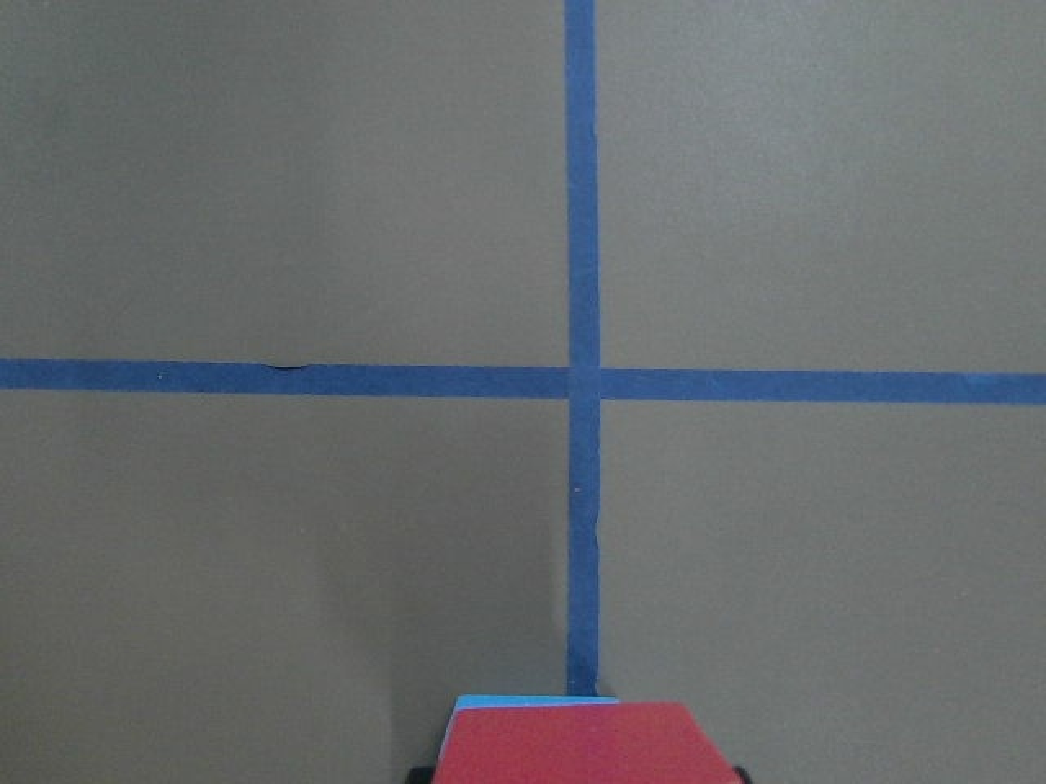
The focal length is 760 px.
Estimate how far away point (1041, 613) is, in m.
0.235
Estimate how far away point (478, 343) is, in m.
0.243
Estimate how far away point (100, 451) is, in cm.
24.1
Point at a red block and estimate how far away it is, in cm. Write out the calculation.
Position in the image: (630, 742)
Endpoints: (447, 743), (710, 743)
Size in pixels = 710 − 447 = 263 px
Physical size ≈ 5.7 cm
Depth = focal length × physical size ÷ size in pixels = 760 × 5.7 ÷ 263 = 16.5 cm
